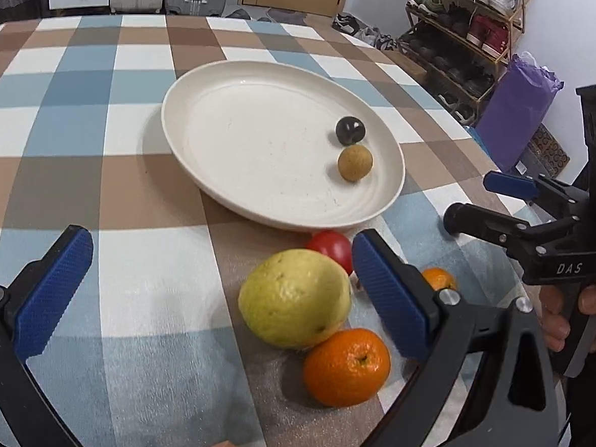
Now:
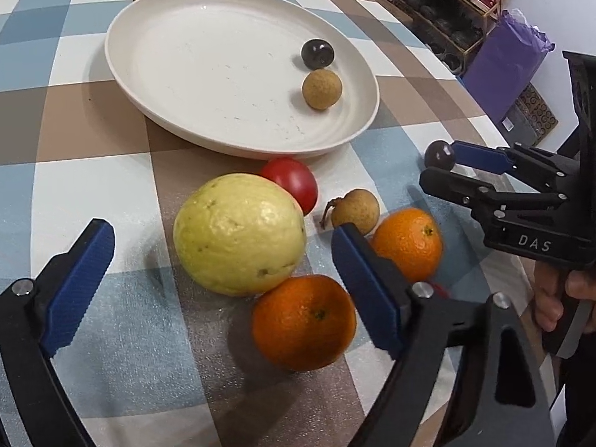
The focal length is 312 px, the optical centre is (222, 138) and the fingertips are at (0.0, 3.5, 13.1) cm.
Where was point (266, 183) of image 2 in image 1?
[321, 258]
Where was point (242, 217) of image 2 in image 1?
[306, 286]
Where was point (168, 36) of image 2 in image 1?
[215, 111]
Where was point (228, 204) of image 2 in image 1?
[294, 276]
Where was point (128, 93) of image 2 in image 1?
[185, 167]
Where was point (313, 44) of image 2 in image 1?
[346, 121]
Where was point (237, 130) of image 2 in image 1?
[283, 204]
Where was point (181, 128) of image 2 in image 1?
[234, 203]
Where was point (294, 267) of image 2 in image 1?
[342, 323]
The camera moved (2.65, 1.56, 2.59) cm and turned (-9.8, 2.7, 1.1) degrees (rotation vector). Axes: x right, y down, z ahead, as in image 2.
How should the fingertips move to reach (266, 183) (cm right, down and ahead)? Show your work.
In image 1: (321, 258)
Lens distortion: too large to triangulate
Depth by eye: about 13.2 cm
Right of the camera = (x - centre x) * depth / focal length = (266 - 222) * 13.2 / 312 = 1.9 cm
Down from the camera = (y - centre y) * depth / focal length = (183 - 138) * 13.2 / 312 = 1.9 cm
Offset = (right, down, depth) - fingertips = (1.9, 1.9, 13.2) - (0.0, 3.5, 13.1) = (1.9, -1.6, 0.1) cm
Would closing now pinch that exact spot? maybe
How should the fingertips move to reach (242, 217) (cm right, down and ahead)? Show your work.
In image 1: (306, 286)
Lens distortion: too large to triangulate
Depth by eye: about 12.0 cm
Right of the camera = (x - centre x) * depth / focal length = (242 - 222) * 12.0 / 312 = 0.8 cm
Down from the camera = (y - centre y) * depth / focal length = (217 - 138) * 12.0 / 312 = 3.0 cm
Offset = (right, down, depth) - fingertips = (0.8, 3.0, 12.0) - (0.0, 3.5, 13.1) = (0.8, -0.5, -1.1) cm
Would closing now pinch that exact spot? yes
